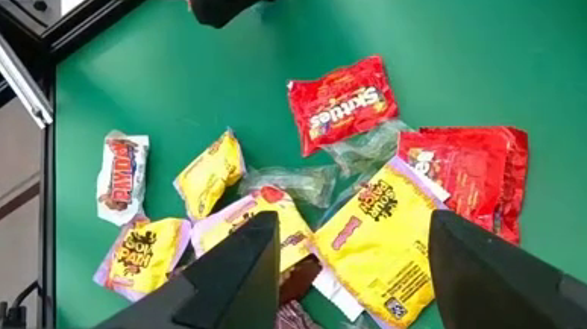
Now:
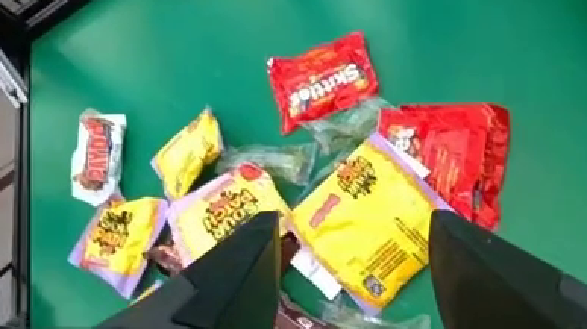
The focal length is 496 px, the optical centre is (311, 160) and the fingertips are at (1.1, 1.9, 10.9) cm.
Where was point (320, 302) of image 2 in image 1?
[342, 324]
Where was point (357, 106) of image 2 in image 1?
[376, 129]
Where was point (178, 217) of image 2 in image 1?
[201, 238]
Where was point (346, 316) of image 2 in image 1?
out of view
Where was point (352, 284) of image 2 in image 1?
[374, 306]
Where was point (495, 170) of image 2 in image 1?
[515, 193]
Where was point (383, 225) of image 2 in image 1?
[404, 247]
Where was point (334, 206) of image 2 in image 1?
[356, 229]
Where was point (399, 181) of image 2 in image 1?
[419, 204]
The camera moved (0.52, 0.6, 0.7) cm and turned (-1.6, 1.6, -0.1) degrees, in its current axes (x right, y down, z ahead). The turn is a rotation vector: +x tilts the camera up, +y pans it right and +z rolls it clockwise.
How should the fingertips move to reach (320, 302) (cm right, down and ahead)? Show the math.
In image 1: (342, 324)
Lens distortion: small
With the camera's turn undone = (342, 324) rotated by (1.6, -1.6, 0.1) degrees = (328, 309)
Shift in x = 328 - 320 = 8 px, too small to triangulate
Depth: about 30.5 cm
Right of the camera = (x - centre x) * depth / focal length = (320 - 311) * 30.5 / 496 = 0.6 cm
Down from the camera = (y - centre y) * depth / focal length = (302 - 160) * 30.5 / 496 = 8.7 cm
From the fingertips = (right, down, depth) - fingertips = (0.6, 8.7, 30.5) - (1.1, 1.9, 10.9) = (-0.5, 6.8, 19.6) cm
Would the fingertips close on that exact spot? no
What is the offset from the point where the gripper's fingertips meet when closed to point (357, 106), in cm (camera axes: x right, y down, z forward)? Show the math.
In image 1: (376, 129)
Lens distortion: small
With the camera's turn undone = (376, 129) rotated by (1.6, -1.6, 0.1) degrees = (362, 115)
Shift in y = 115 - 106 = 9 px, too small to triangulate
Depth: about 36.0 cm
Right of the camera = (x - centre x) * depth / focal length = (357 - 311) * 36.0 / 496 = 3.3 cm
Down from the camera = (y - centre y) * depth / focal length = (106 - 160) * 36.0 / 496 = -3.9 cm
From the fingertips = (right, down, depth) - fingertips = (3.3, -3.9, 36.0) - (1.1, 1.9, 10.9) = (2.2, -5.8, 25.1) cm
Would the fingertips close on that exact spot? no
